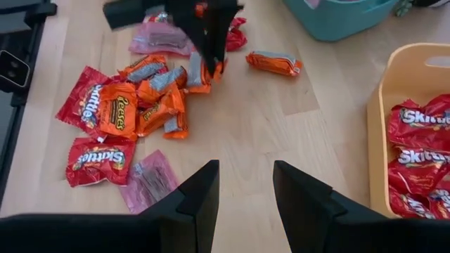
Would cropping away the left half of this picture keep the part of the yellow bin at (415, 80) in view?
yes
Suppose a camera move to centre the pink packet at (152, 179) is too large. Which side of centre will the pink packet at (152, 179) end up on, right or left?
right
